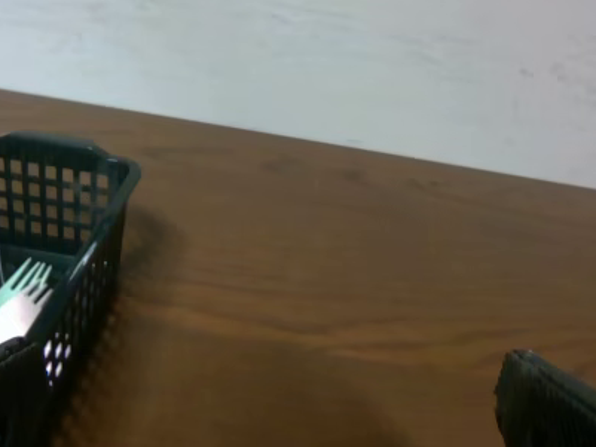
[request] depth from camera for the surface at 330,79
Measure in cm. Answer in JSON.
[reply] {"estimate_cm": 56.3}
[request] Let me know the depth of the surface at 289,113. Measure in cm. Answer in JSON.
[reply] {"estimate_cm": 58.9}
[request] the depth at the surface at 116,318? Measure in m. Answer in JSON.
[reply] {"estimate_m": 0.316}
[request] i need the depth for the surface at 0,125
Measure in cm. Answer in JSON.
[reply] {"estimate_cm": 49.8}
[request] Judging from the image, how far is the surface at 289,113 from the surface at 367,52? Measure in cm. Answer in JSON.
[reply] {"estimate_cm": 11.6}
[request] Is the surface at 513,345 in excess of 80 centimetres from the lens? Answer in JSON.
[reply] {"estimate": false}
